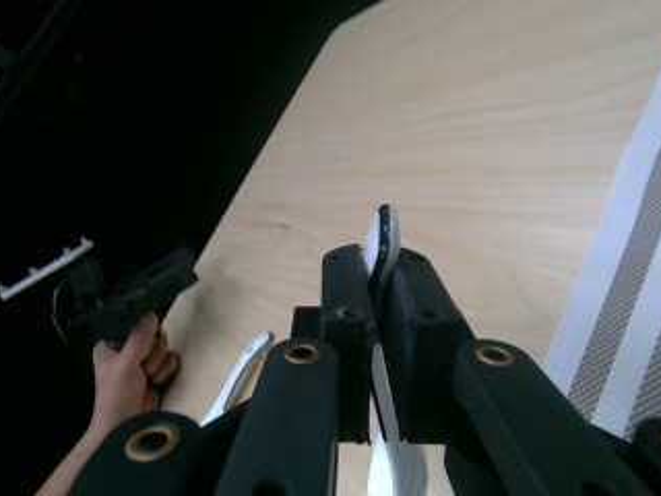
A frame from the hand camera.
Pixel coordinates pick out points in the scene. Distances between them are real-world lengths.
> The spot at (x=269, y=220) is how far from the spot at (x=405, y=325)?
about 42.7 cm
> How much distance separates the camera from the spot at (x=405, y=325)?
about 8.0 cm
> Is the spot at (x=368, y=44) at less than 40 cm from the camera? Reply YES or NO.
NO
